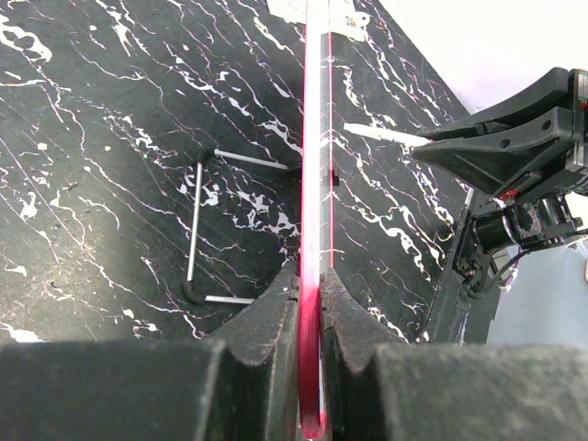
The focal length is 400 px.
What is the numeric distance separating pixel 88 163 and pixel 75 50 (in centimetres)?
11.0

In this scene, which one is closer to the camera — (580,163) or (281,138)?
(580,163)

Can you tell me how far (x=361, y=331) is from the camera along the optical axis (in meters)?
0.080

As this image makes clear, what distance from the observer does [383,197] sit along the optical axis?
0.542 metres

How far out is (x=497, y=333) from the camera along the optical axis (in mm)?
594

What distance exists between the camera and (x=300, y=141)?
1.588 ft

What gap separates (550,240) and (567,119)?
341mm

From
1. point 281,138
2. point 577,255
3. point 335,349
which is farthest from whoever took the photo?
point 577,255

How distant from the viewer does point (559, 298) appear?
2.429ft

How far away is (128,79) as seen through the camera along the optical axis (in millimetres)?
386

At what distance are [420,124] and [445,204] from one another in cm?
13.9

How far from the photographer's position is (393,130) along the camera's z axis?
0.601 metres

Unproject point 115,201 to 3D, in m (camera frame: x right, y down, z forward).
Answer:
(-0.152, -0.016, 0.346)

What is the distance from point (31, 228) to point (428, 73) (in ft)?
2.164

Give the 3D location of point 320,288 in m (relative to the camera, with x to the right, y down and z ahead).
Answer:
(0.008, 0.020, 0.115)

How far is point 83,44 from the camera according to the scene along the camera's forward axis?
37.1cm

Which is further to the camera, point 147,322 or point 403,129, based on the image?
point 403,129
